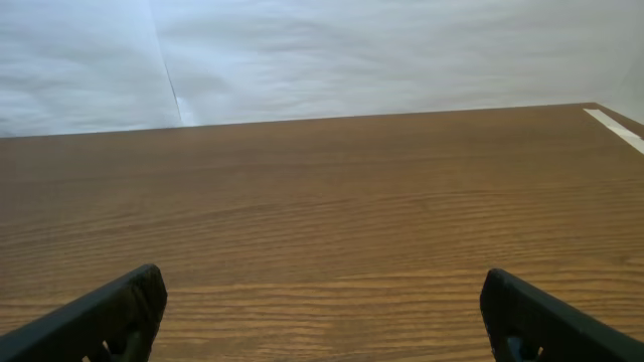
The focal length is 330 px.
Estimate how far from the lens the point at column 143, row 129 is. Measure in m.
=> About 0.624 m.
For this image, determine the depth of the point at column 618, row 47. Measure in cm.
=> Looks like 57.7 cm.
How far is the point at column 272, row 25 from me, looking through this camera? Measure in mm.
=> It's roughly 532 mm from the lens.
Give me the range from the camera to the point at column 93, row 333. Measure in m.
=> It's about 0.069 m away.
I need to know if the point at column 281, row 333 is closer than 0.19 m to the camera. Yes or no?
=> no
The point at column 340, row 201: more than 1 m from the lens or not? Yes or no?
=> no
